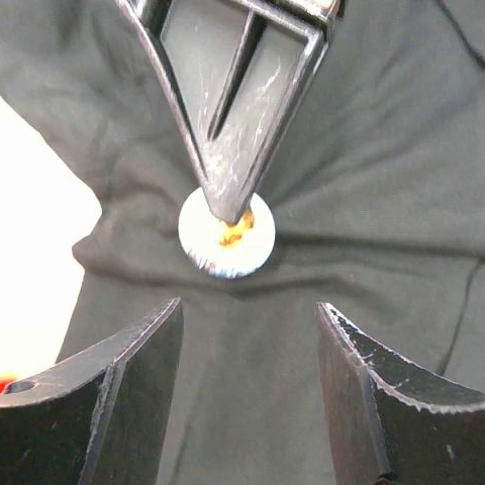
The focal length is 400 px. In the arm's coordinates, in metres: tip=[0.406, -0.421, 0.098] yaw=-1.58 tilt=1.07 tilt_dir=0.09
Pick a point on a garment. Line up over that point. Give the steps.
Garment: at (426, 219)
Spot straight below the gripper: (276, 318)
Gap right in the image: about 0.084 m
Gap up in the image: about 0.052 m
Image right, in the arm's axes = (cos(yaw), sin(yaw)) = (cos(-1.58), sin(-1.58)) = (-0.009, -1.000)
Image up, in the arm's axes = (-sin(yaw), cos(yaw)) = (1.000, -0.009)
Move = gap right * image right + gap up * image up = 0.084 * (-0.009, -1.000) + 0.052 * (1.000, -0.009) = (0.051, -0.084) m
New position = tip + move = (0.406, -0.421) + (0.051, -0.084) = (0.457, -0.505) m
Length of the move = sqrt(0.051^2 + (-0.084)^2) = 0.098 m
Lined up to begin with (within 0.02 m)? 0.098 >= 0.02, so no
